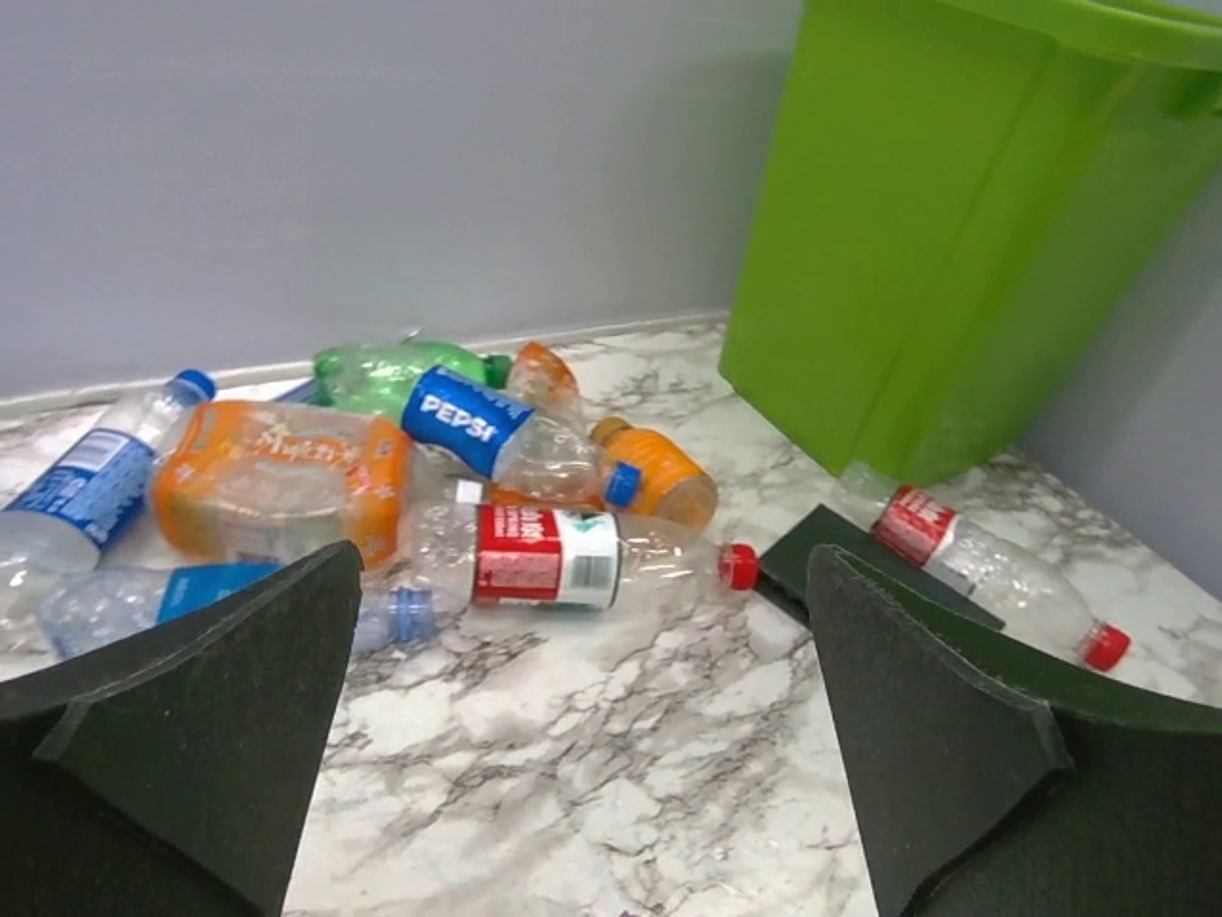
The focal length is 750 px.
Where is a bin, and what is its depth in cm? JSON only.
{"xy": [982, 163], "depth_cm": 47.8}
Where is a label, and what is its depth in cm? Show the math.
Position in the image: (90, 488)
Edge pixels: (59, 458), (125, 525)
Apparent size = √((125 − 59)² + (525 − 458)²) = 94 px
Actual size ≈ 5.7 cm
Distance from the camera = focal length × actual size ÷ apparent size = 750 × 5.7 ÷ 94 = 45.5 cm
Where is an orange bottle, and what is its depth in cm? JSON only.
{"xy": [676, 491], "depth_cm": 52.9}
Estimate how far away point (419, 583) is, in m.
0.457
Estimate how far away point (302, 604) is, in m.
0.122
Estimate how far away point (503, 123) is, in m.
0.625
